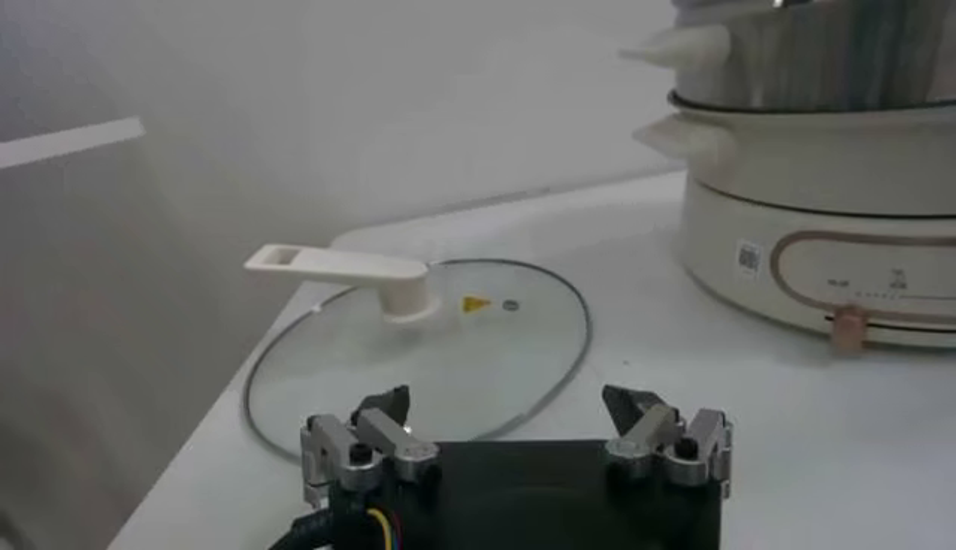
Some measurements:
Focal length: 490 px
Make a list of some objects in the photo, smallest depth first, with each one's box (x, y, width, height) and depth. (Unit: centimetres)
1. white electric cooker: [629, 0, 327, 350]; 26.3 cm
2. metal steamer pot: [624, 0, 332, 112]; 28.1 cm
3. glass pot lid: [245, 260, 347, 197]; 39.0 cm

